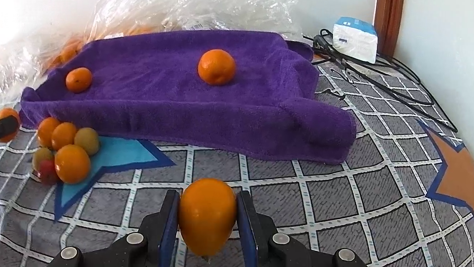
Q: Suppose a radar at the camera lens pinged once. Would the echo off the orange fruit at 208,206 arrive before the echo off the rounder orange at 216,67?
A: yes
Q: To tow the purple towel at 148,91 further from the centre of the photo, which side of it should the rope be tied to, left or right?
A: left
